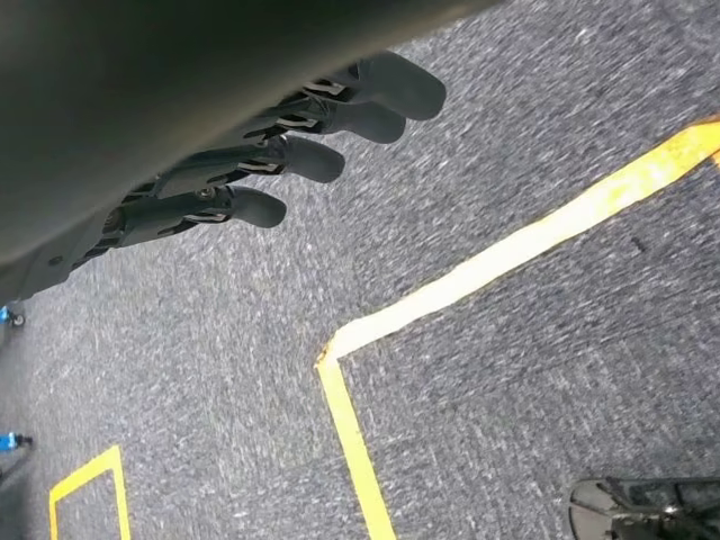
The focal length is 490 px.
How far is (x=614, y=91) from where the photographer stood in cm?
45.6

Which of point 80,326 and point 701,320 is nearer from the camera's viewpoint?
point 701,320

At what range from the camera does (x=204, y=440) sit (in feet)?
2.328

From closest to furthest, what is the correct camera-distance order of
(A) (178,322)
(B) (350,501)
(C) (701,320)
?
(C) (701,320), (B) (350,501), (A) (178,322)

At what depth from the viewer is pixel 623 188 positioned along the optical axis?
17.44 inches

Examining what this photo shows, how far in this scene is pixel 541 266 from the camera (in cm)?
47.5

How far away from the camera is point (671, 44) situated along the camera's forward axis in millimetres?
436

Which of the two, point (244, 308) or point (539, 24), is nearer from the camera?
point (539, 24)

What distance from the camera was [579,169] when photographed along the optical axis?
1.527 ft

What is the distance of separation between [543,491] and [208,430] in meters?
0.471

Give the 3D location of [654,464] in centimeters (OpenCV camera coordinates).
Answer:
(23.7, 15.7, 40.7)

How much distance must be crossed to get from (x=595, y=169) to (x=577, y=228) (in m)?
0.057

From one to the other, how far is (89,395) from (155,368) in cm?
22.8

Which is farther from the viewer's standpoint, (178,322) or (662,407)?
(178,322)

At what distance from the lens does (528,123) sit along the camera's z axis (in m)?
0.497

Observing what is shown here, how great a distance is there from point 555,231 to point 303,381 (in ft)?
1.140

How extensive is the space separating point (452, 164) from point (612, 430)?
11.76 inches

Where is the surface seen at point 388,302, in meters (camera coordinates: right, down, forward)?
(0.032, 0.037, 0.563)

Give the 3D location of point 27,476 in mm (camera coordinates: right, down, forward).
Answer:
(-736, 457, 1021)

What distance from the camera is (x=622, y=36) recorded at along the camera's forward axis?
18.01 inches

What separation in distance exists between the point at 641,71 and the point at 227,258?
558 mm

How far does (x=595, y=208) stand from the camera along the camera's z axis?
0.454 meters

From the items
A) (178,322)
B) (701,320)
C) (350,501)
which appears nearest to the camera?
(701,320)
